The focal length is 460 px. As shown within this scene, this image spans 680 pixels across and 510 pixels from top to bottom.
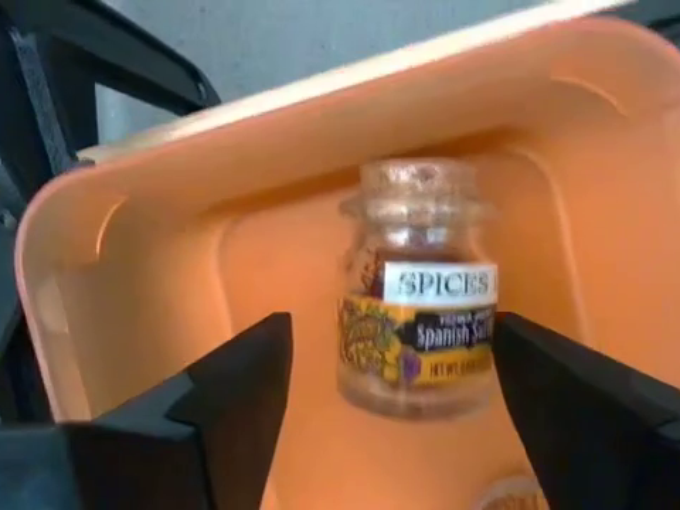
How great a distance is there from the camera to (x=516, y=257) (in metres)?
0.14

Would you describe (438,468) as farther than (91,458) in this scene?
Yes

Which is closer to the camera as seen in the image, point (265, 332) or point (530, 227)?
point (265, 332)

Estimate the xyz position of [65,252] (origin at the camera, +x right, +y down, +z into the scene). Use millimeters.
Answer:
(-63, 0, 106)

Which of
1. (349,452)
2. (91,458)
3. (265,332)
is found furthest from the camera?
(349,452)

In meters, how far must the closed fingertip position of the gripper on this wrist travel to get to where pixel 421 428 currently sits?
0.05

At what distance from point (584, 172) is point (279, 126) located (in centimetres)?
8.2

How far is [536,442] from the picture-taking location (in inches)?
3.36

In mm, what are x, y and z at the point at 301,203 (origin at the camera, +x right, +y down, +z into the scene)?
(-12, -16, 147)

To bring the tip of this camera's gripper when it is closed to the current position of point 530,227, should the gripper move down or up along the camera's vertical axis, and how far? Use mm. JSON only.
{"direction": "up", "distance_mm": 28}

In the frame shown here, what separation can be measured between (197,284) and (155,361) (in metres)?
0.03

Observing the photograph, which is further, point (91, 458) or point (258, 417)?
point (258, 417)

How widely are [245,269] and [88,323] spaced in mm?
53

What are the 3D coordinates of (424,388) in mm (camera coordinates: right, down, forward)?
(19, 30, 101)

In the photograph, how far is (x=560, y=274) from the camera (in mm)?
132

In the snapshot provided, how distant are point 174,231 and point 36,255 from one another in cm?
4.8

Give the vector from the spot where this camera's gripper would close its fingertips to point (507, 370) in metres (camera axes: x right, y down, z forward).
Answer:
(0.023, 0.004, -0.013)

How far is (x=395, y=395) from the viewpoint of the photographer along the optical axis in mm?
102

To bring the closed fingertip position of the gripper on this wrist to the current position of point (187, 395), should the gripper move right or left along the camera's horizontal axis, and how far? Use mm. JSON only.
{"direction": "left", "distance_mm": 34}

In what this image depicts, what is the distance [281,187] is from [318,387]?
6.7 centimetres

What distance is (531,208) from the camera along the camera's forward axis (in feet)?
0.43

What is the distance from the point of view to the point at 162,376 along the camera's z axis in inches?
5.51

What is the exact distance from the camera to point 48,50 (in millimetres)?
140

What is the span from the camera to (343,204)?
0.460ft

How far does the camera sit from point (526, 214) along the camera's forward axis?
5.23 inches

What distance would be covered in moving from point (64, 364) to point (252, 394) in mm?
55

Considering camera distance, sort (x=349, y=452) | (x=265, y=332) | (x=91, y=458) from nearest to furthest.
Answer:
(x=91, y=458) → (x=265, y=332) → (x=349, y=452)
